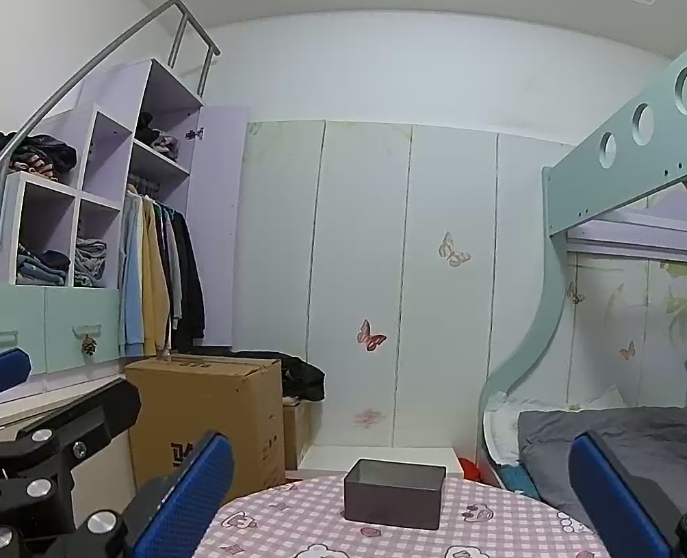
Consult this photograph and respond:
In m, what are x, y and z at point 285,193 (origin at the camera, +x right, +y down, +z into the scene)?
(-0.263, -0.385, 1.870)

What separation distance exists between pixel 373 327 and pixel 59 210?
51.28 inches

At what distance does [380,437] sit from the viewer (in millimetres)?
1746

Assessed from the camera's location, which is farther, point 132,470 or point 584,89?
point 584,89

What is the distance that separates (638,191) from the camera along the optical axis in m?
0.920

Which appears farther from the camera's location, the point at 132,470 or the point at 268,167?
the point at 268,167

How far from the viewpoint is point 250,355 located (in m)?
1.678

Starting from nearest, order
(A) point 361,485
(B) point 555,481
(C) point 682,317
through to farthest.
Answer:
(A) point 361,485 < (B) point 555,481 < (C) point 682,317

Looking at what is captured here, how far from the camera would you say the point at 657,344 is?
1.595 metres

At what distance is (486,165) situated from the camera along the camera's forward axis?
69.90 inches

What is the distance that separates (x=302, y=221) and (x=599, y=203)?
1.206m

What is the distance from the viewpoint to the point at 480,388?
1.709 metres

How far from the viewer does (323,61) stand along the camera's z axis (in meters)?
1.926

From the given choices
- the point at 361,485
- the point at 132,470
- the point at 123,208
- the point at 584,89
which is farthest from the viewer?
the point at 584,89

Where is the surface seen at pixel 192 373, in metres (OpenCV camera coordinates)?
(-0.427, 0.255, 1.113)

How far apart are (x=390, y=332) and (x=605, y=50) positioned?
1955 millimetres

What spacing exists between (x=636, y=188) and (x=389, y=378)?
1226 millimetres

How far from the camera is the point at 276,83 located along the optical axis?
194.2cm

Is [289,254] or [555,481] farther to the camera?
[289,254]

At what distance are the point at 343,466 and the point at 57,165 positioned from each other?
4.702 feet

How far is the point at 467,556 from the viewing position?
0.433 metres

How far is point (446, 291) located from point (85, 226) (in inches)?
57.69

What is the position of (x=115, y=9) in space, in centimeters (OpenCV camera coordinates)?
(-110.8, -126.6, 147.2)
